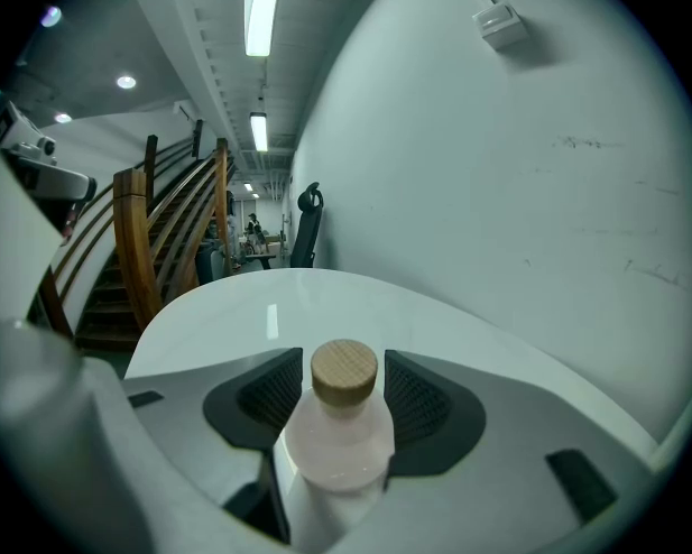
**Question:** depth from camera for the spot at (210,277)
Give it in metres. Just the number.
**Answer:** 1.88

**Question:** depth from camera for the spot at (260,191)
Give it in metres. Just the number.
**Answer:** 3.51

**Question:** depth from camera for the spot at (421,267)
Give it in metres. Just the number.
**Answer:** 0.42

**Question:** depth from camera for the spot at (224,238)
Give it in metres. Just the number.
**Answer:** 2.45

